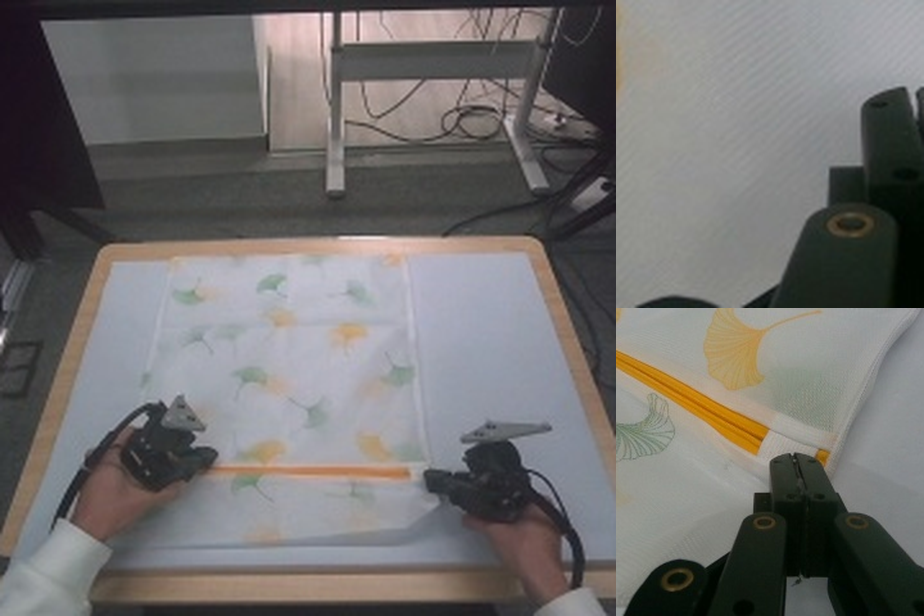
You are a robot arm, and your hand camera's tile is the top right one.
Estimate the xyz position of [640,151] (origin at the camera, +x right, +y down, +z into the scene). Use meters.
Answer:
(-0.025, -0.001, 0.122)

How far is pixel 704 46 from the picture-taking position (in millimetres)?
122

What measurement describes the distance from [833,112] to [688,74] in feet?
0.102

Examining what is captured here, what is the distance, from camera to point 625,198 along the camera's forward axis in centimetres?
12.0

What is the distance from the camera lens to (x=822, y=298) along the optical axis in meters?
0.062

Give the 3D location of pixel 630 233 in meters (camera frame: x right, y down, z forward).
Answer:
(-0.027, 0.016, 0.119)

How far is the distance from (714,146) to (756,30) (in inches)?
1.00

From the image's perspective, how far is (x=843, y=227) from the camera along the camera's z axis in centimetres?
7.3

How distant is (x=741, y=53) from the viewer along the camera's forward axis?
0.396ft

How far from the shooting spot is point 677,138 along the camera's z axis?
121 mm

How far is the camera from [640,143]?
12.2cm

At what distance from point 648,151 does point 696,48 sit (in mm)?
23

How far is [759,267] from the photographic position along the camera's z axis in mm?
106

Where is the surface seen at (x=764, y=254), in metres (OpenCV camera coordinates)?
(-0.001, 0.018, 0.107)

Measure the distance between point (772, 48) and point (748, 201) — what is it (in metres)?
0.032

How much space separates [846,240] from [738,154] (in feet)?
0.172

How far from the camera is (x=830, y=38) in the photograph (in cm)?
11.6
